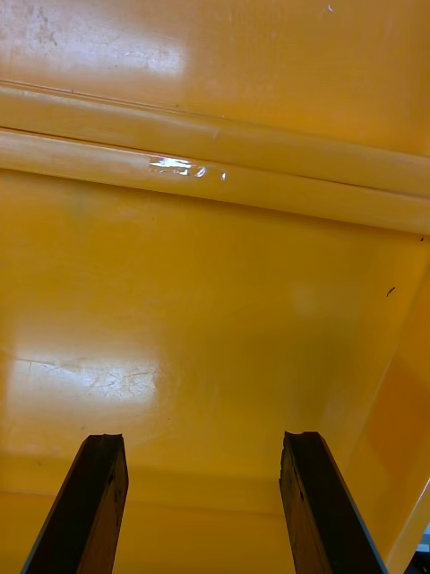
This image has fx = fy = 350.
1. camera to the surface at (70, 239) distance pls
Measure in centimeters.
approximately 21.6 centimeters
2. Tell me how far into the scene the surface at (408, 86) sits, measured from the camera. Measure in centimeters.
approximately 19.1 centimeters
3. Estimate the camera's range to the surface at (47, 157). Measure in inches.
approximately 5.5 inches
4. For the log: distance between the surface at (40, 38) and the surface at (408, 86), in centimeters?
approximately 19.8 centimeters
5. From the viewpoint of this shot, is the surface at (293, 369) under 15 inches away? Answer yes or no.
yes
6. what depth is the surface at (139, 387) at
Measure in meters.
approximately 0.255 meters
